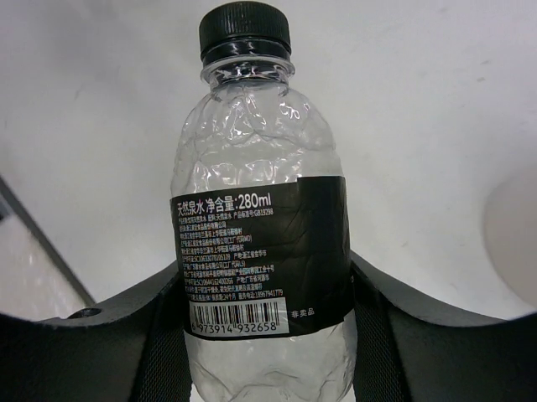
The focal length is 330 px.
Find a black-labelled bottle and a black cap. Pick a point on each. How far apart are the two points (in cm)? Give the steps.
Black-labelled bottle: pixel (260, 200), depth ≈ 8.5 cm
Black cap: pixel (237, 28), depth ≈ 9.9 cm
Gap across the image ≈ 5.3 cm
Depth gap = 9.9 - 8.5 = 1.4 cm
Straight-line distance = √(gap across the image² + depth gap²) = √(5.3² + 1.4²) = 5.5 cm
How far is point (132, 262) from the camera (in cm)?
33.1
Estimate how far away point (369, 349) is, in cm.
9.3
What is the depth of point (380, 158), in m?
0.371
